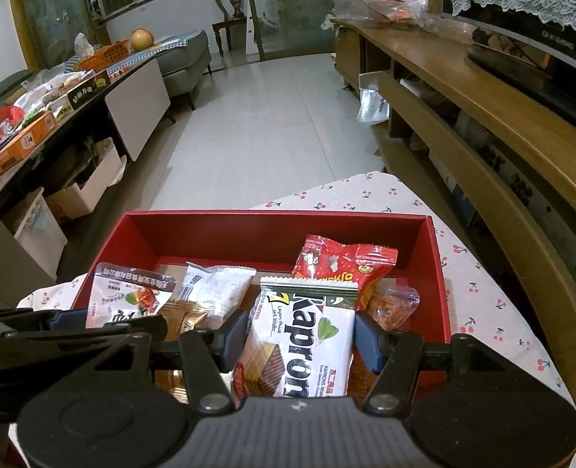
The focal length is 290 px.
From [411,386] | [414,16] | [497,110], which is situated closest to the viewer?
[411,386]

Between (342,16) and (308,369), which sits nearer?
(308,369)

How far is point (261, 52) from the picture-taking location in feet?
6.669

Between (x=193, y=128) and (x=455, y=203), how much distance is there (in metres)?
1.146

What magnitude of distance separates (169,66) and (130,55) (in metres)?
0.365

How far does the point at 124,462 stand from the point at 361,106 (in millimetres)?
893

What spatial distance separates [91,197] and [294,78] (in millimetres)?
1351

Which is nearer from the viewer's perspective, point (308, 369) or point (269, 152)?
point (308, 369)

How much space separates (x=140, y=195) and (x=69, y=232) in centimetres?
32.7

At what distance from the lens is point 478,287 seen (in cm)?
22.8

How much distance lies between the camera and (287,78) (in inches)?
62.25

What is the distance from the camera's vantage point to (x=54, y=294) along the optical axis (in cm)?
28.6

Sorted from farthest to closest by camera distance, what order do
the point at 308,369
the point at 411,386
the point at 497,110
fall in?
the point at 497,110
the point at 308,369
the point at 411,386

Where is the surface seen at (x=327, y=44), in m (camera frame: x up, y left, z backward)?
(1.598, -0.310, -2.038)

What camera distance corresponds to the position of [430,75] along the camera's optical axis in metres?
0.324

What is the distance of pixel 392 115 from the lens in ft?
2.127

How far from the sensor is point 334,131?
1.020 meters

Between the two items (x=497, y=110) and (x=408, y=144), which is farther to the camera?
(x=408, y=144)

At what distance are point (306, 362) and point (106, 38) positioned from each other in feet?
13.081

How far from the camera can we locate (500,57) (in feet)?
1.355

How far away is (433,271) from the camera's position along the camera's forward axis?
0.575 feet

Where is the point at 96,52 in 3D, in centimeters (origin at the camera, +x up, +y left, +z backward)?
(103.1, 107.7, -110.8)

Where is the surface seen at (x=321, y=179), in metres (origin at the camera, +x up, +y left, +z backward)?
(0.159, -0.097, -0.830)
